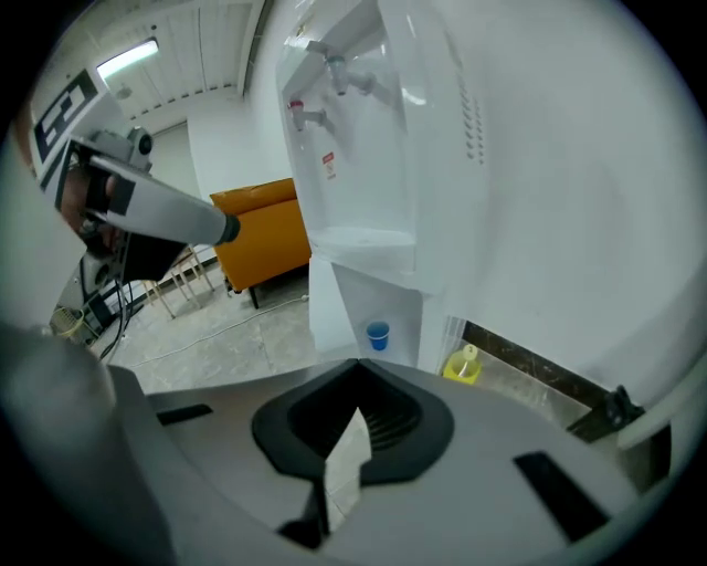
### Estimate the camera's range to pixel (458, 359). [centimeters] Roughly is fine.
31

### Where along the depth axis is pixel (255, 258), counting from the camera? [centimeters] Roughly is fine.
83

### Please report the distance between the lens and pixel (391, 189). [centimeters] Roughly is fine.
19

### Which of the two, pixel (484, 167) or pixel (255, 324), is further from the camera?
pixel (255, 324)

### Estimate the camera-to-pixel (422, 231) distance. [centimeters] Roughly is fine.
15

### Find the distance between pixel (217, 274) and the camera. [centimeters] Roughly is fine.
169

